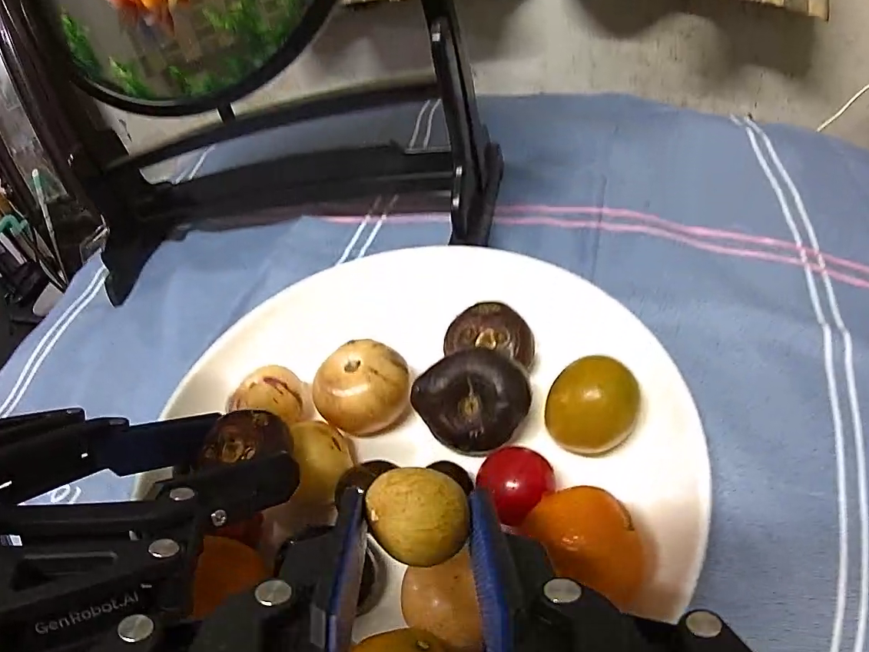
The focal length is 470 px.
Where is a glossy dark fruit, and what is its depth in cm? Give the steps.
Pixel: (474, 399)
Edges: (431, 432), (521, 366)
Apparent size = sqrt((521 - 431)^2 + (432 - 366)^2) = 112 px
True size ≈ 4.6 cm
Depth = focal length * true size / apparent size = 470 * 4.6 / 112 = 19.3 cm
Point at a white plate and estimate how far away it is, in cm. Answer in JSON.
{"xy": [397, 298], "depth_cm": 25.5}
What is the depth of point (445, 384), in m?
0.195
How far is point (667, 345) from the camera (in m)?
0.208
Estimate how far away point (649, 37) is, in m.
0.601
